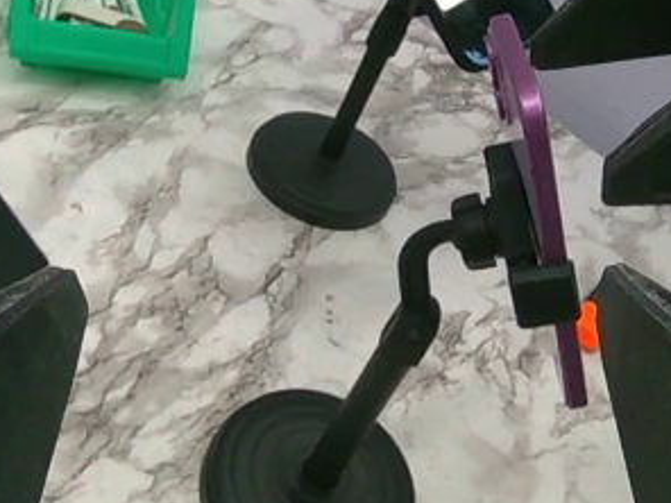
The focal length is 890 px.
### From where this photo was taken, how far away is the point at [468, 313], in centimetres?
From the viewpoint of this photo, the point at [468, 313] is 60.8 centimetres away.

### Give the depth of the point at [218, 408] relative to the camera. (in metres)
From where the picture was taken, the point at [218, 408] is about 0.489 metres away.

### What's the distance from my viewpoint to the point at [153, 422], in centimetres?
The distance between the lens and the point at [153, 422] is 46.9 centimetres.

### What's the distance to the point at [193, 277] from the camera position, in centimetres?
Seen from the camera, the point at [193, 277] lies at a depth of 54.5 centimetres.

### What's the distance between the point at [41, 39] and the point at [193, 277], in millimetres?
A straight line from the point at [41, 39] to the point at [193, 277] would be 198 millimetres long.

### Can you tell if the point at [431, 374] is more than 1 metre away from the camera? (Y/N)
N

